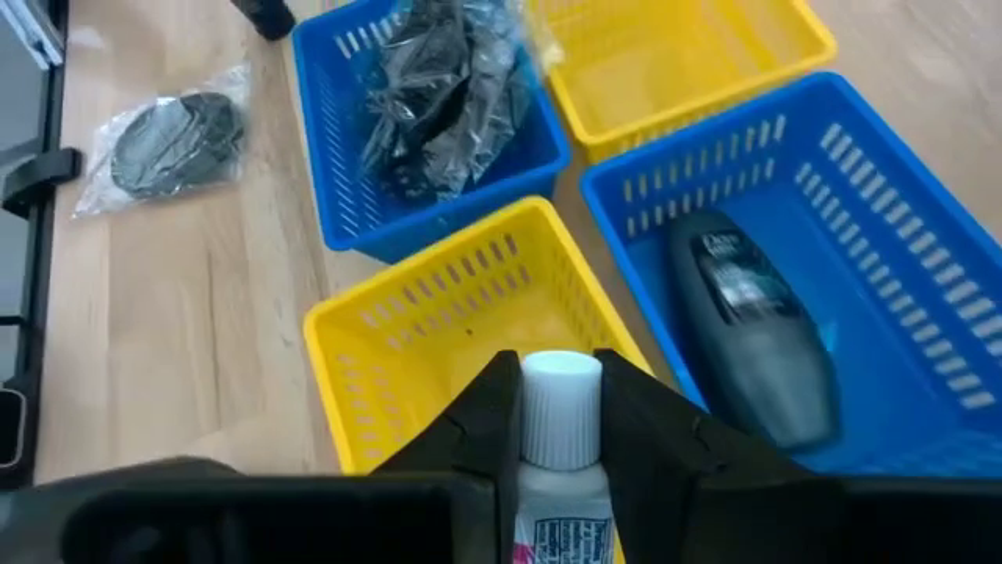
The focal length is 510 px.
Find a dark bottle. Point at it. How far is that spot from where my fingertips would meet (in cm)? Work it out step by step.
Where the fingertips would meet: pixel (552, 369), depth ~ 10.9 cm
Dark bottle: pixel (763, 368), depth ~ 17.7 cm
Ahead = object depth - fingertip depth = 17.7 - 10.9 = 6.8 cm
Right of the fingertips ~ 8.1 cm
Down from the fingertips ~ 1.2 cm
Total distance = sqrt(ahead**2 + right**2 + down**2) = sqrt(6.8**2 + 8.1**2 + 1.2**2) = 10.6 cm
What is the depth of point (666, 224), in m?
0.243
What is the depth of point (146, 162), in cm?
33.6
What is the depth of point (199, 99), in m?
0.347
